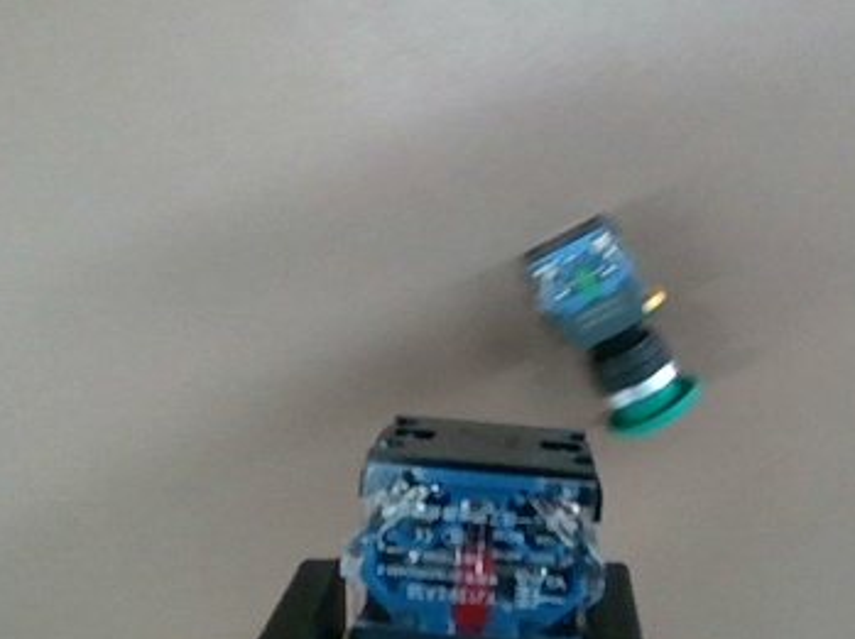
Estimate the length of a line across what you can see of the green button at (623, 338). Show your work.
Physical size ≈ 7.8 cm
Endpoints: (561, 236), (672, 418)
Size in the image = √((672 - 561)² + (418 - 236)²) = 213 px
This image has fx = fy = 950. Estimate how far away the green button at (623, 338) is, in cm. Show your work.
Distance = focal length · physical size / size in the image = 950 · 7.8 / 213 = 34.8 cm
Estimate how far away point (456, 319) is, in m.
0.369
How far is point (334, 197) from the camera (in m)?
0.359
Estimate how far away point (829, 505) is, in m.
0.390
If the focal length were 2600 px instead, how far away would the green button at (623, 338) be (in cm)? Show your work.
Distance = focal length · physical size / size in the image = 2600 · 7.8 / 213 = 95.2 cm
